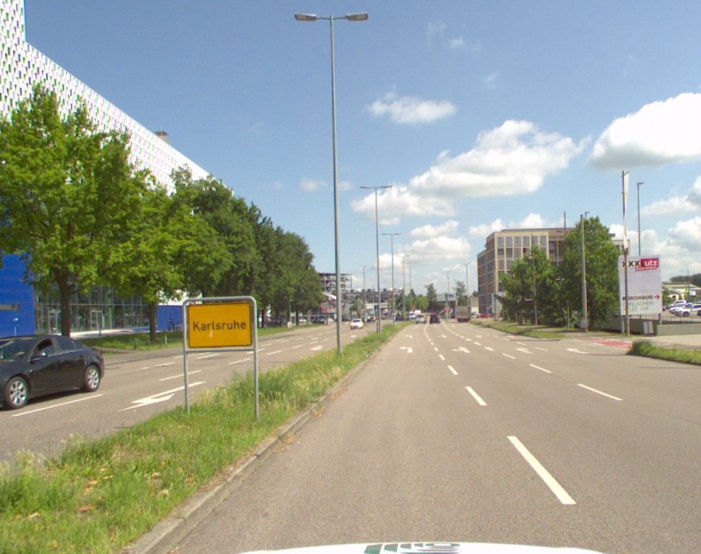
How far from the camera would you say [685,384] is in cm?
1285

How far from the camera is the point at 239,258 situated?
53.9 m

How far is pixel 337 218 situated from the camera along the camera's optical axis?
21.6m

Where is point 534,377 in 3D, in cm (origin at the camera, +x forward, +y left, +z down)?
(1491, -491, 262)

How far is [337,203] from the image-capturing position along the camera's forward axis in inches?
850

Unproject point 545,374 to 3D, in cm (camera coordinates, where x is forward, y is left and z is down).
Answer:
(1583, -553, 267)

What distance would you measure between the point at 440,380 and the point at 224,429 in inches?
356

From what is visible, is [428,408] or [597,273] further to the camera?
[597,273]

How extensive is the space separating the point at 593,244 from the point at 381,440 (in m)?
47.4

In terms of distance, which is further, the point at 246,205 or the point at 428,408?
the point at 246,205

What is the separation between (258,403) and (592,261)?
152 ft

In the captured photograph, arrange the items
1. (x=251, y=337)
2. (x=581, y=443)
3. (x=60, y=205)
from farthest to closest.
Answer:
(x=60, y=205), (x=251, y=337), (x=581, y=443)

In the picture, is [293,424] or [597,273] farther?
[597,273]

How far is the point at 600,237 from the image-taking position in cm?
5004

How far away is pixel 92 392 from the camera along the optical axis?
14.2 meters

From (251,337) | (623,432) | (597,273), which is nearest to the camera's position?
(623,432)

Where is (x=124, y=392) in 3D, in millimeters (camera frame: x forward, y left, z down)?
(13573, 5011, 2590)

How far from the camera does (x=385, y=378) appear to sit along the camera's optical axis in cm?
1504

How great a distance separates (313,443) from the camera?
275 inches

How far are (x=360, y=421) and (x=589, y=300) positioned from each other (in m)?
45.3

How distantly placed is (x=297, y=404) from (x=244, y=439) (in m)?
2.87

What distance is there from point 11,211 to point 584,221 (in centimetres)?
4271

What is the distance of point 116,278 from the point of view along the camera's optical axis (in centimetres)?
3702
